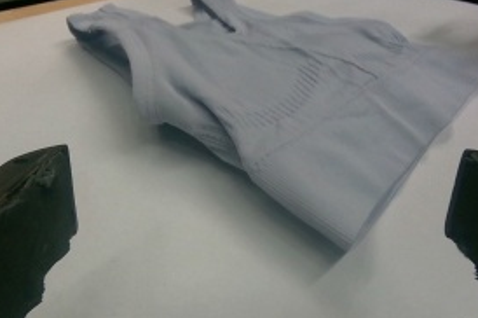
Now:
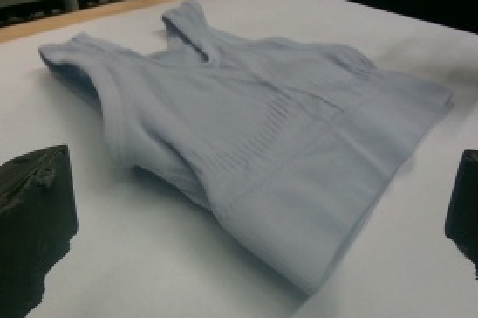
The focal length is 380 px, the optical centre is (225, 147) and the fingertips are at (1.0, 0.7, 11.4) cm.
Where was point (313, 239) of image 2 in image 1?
[348, 198]
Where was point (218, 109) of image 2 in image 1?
[248, 72]
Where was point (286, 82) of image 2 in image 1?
[317, 49]
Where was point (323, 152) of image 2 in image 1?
[357, 116]
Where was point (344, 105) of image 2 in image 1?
[378, 72]
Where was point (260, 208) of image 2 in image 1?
[293, 164]
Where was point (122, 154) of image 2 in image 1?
[151, 110]
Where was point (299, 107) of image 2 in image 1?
[330, 72]
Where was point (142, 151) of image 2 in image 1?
[171, 107]
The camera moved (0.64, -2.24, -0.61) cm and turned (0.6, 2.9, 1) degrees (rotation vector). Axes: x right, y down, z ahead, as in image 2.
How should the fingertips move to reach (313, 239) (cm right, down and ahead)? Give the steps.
Same point in image 1: (348, 198)
Lens distortion: small
Corrected for the turn = (348, 198) rotated by (-0.6, -2.9, -1) degrees = (328, 199)
Shift in y = 199 - 239 = -40 px
Pixels from centre = 199 - 147 = 52 px
Depth = (focal length · move down - pixels from centre · move ahead) / shift = (380 · (-2.24) - 52 · (-0.61)) / (-40) = (-851.2 - (-31.72)) / (-40) = -819.48 / (-40) = 20.5 cm
Right of the camera = (x - centre x) · depth / focal length = (313 - 225) · 20.5 / 380 = 4.7 cm
Down from the camera = (y - centre y) · depth / focal length = (239 - 147) · 20.5 / 380 = 5.0 cm
Offset = (right, down, depth) - fingertips = (4.7, 5.0, 20.5) - (1.0, 0.7, 11.4) = (3.7, 4.3, 9.1) cm
Between the fingers? no
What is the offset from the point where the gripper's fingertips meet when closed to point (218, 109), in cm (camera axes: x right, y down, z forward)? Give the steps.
Same point in image 1: (248, 72)
Lens distortion: small
Corrected for the turn = (248, 72) rotated by (-0.6, -2.9, -1) degrees = (227, 76)
Shift in y = 76 - 109 = -33 px
Pixels from centre = 76 - 147 = -71 px
Depth = (focal length · move down - pixels from centre · move ahead) / shift = (380 · (-2.24) - (-71) · (-0.61)) / (-33) = (-851.2 - 43.31) / (-33) = -894.51 / (-33) = 27.1 cm
Right of the camera = (x - centre x) · depth / focal length = (218 - 225) · 27.1 / 380 = -0.5 cm
Down from the camera = (y - centre y) · depth / focal length = (109 - 147) · 27.1 / 380 = -2.7 cm
Offset = (right, down, depth) - fingertips = (-0.5, -2.7, 27.1) - (1.0, 0.7, 11.4) = (-1.5, -3.4, 15.7) cm
Between the fingers? no
